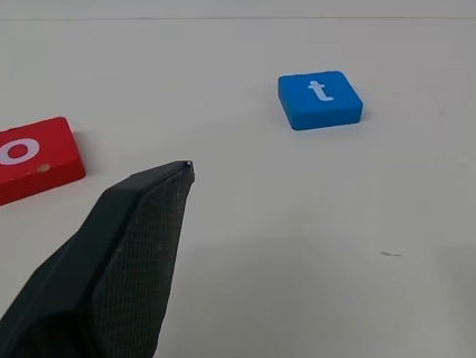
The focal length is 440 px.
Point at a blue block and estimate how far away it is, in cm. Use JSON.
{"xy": [320, 99], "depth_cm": 20.1}
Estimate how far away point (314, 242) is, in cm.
14.2
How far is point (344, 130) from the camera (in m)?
0.197
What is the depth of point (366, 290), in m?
0.129
